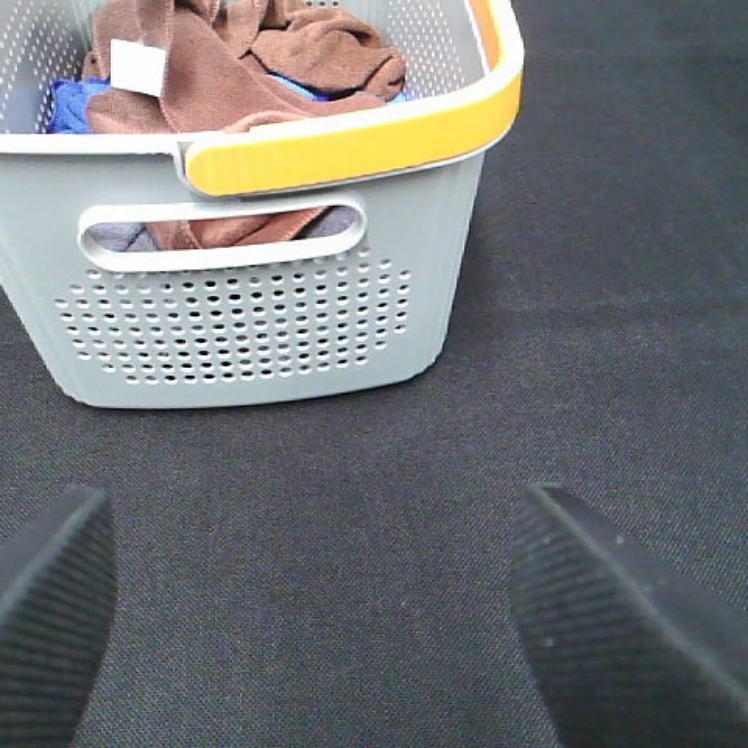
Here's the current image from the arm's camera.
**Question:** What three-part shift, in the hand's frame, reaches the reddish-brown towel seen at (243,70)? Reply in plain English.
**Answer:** 0.037 m left, 0.058 m up and 0.429 m forward from the fingertips.

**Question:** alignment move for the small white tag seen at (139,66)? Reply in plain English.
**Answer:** Needs 0.094 m left and 0.062 m up to point at the small white tag seen at (139,66).

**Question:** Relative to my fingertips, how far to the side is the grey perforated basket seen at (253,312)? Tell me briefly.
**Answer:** Something like 0.024 m left.

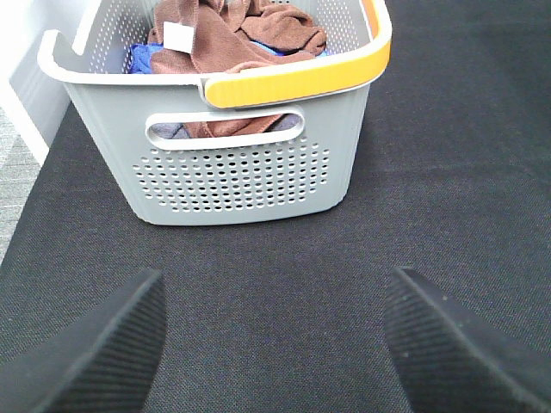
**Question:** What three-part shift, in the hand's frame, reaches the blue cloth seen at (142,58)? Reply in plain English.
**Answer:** 0.148 m left, 0.036 m up and 0.421 m forward from the fingertips.

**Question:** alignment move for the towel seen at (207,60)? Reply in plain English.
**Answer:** Needs 0.068 m left and 0.037 m up to point at the towel seen at (207,60).

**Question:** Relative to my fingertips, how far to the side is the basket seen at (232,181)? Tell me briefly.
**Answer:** Something like 0.034 m left.

